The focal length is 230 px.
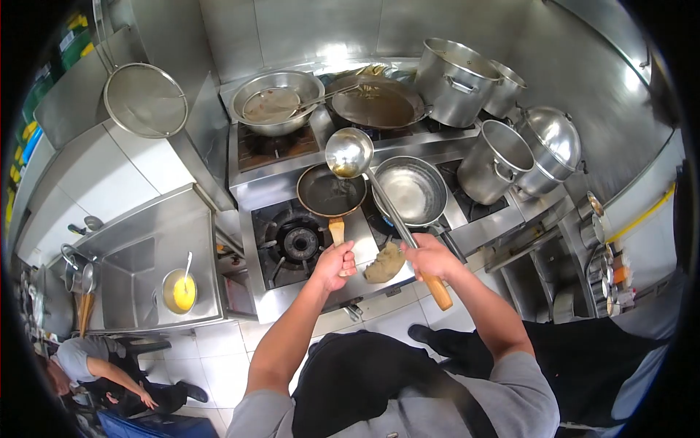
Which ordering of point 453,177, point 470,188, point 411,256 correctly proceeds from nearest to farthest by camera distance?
point 411,256, point 470,188, point 453,177

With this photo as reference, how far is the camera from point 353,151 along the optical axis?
0.65 meters

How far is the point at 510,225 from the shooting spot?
0.95 m

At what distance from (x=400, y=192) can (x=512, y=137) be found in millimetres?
586

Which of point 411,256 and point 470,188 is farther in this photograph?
point 470,188

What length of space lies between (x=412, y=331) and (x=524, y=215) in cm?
99.2

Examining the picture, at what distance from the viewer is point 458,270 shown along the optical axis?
371mm

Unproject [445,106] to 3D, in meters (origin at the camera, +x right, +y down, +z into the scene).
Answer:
(0.432, -0.499, 0.861)

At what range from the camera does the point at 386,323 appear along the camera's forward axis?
134.3cm

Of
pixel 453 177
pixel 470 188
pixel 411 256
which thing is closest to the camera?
pixel 411 256

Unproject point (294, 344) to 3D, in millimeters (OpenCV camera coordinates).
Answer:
(-103, 239, 363)

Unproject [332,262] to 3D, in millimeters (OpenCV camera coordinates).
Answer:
(-39, 103, 503)

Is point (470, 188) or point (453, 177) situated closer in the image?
point (470, 188)

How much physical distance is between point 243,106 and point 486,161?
0.96 meters

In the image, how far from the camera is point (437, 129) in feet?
3.02

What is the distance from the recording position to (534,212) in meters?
0.90

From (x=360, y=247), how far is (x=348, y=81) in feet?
2.38

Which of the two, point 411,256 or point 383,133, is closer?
point 411,256

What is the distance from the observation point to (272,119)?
0.76 metres

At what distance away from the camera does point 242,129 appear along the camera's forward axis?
0.86m

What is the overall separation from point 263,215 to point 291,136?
1.117 feet

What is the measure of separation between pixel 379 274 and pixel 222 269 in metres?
0.92

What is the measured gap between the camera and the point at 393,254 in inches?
28.30
